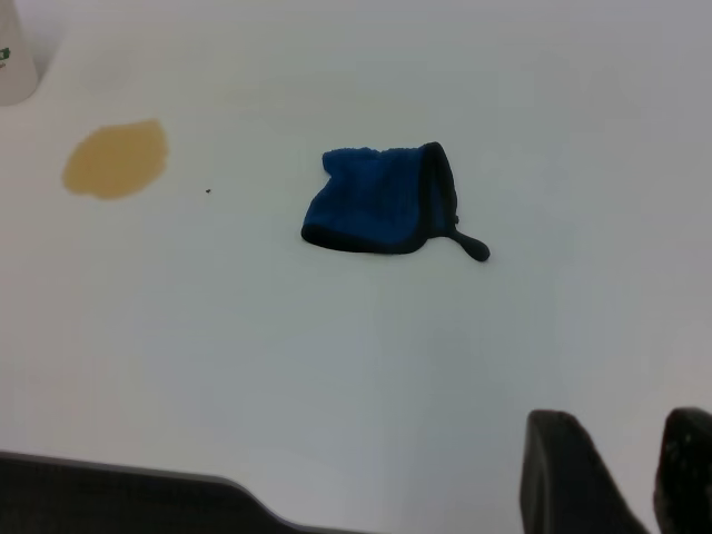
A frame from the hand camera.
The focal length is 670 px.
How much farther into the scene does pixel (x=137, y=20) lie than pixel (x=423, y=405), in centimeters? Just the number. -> 22.8
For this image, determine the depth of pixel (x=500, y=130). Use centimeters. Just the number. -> 62.9
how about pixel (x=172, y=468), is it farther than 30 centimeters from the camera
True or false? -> true
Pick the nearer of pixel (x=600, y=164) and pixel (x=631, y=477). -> pixel (x=631, y=477)
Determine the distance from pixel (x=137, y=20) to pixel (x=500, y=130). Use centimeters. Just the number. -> 39.4
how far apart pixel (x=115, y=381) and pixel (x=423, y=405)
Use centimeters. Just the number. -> 22.6
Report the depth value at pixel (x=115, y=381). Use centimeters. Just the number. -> 49.9
